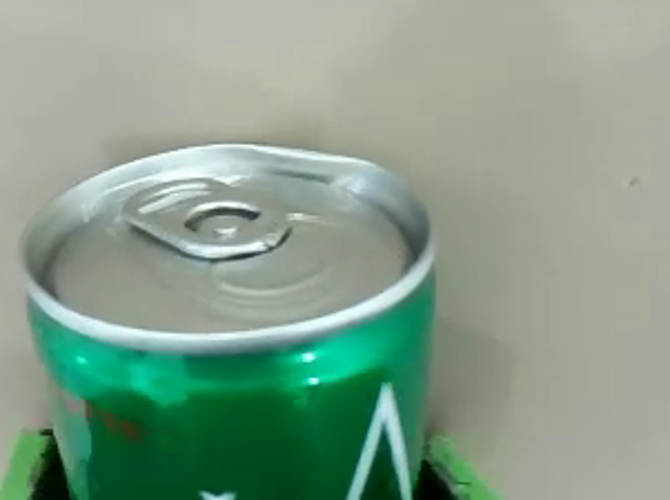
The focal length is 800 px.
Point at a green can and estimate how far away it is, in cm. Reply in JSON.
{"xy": [230, 294], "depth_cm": 9.1}
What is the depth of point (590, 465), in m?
0.140
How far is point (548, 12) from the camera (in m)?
0.104
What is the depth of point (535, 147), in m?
0.114
